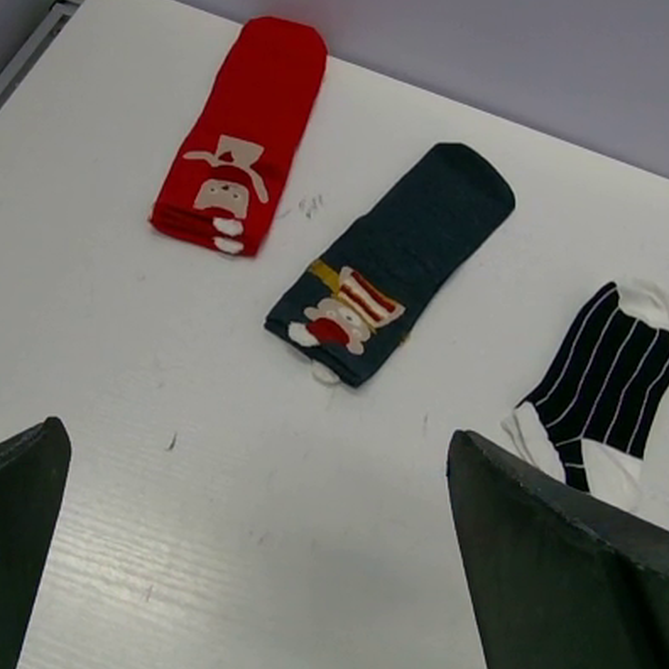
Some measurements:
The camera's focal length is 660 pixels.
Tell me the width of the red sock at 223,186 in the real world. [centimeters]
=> Just about 7.9cm.
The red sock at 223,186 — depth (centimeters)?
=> It's about 48.4cm away.
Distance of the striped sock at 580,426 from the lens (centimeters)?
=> About 44.6cm from the camera.
